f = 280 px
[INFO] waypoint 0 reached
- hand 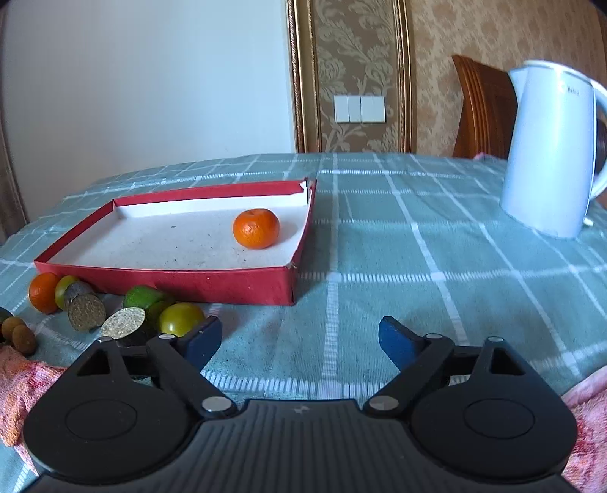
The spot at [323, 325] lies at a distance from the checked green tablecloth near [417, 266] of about 10.9 cm.
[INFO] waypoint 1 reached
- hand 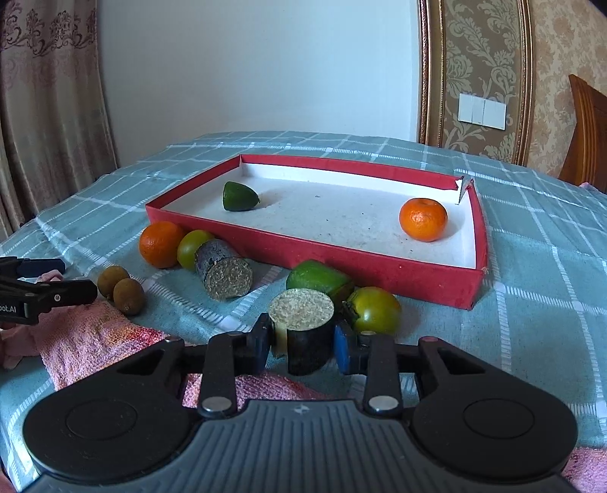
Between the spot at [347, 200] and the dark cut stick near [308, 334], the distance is 22.7 cm.
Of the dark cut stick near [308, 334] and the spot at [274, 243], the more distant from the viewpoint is the spot at [274, 243].
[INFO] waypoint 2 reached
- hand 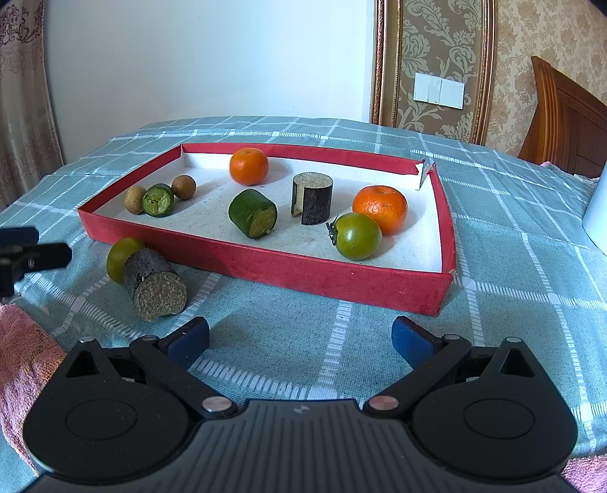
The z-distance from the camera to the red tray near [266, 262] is 16.3 cm.
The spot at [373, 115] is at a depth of 73.4 cm.
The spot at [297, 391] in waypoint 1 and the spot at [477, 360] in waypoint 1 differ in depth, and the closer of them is the spot at [477, 360] in waypoint 1.
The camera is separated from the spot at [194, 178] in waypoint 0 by 52.5 cm.
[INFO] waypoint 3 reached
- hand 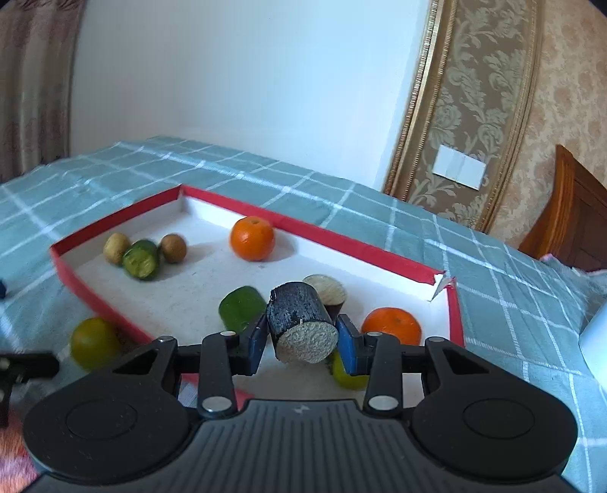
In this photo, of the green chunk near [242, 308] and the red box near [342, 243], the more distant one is the red box.
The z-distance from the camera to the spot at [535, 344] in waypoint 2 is 13.4 cm.
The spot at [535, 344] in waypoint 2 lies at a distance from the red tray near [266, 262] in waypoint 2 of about 18.8 cm.
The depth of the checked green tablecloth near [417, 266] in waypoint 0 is 23.7 cm.
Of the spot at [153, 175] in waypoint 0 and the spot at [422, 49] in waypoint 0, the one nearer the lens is the spot at [153, 175] in waypoint 0.
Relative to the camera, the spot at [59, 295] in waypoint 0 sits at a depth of 18.7 cm.
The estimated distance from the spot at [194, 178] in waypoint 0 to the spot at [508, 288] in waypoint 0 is 54.3 cm.
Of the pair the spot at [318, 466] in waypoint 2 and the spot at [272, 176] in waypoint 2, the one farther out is the spot at [272, 176] in waypoint 2.
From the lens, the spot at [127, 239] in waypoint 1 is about 27.9 cm away.
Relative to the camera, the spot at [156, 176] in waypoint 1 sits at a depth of 46.4 cm.
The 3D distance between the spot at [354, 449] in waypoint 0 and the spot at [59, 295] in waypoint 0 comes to 27.2 cm.
